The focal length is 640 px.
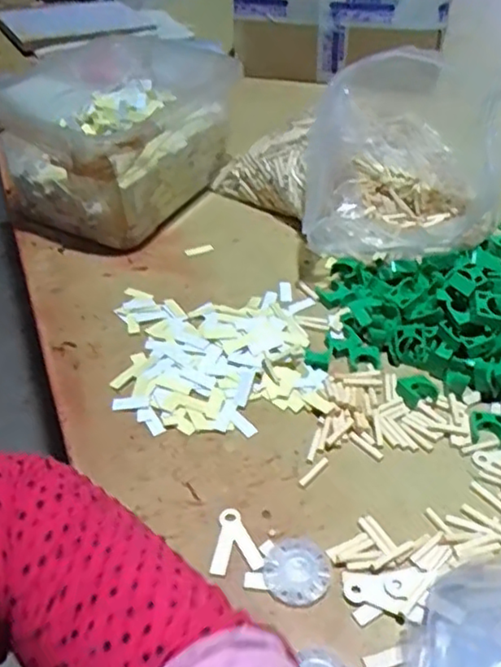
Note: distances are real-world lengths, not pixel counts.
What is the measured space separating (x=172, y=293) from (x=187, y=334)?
78mm

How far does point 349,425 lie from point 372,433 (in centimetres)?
1.8

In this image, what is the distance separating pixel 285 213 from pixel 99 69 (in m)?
0.26

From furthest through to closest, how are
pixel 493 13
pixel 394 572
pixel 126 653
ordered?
pixel 493 13 → pixel 394 572 → pixel 126 653

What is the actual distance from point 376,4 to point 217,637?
0.86m

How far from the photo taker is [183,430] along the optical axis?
0.46 meters

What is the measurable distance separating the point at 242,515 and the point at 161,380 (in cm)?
13.2

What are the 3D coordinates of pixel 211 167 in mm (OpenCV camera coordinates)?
(-42, -181, 710)

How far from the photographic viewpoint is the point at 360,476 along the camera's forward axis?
0.43m

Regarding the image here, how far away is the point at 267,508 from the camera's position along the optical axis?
413 mm

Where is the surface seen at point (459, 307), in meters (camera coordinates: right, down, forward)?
(0.161, -0.020, 0.495)

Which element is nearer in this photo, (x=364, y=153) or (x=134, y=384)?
(x=134, y=384)

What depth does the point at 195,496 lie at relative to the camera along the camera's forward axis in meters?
0.42

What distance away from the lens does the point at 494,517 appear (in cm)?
40.7

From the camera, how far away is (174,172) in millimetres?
644

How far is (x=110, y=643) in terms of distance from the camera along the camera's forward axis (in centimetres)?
24.1

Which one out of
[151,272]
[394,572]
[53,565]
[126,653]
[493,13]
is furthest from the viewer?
[493,13]

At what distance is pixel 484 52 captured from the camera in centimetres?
134.2

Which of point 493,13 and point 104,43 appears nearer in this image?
point 104,43

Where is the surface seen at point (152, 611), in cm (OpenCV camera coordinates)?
(-3.7, 10.6, 24.4)

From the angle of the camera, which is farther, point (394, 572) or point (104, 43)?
point (104, 43)

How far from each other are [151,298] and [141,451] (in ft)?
0.56

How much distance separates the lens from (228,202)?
68.2 centimetres
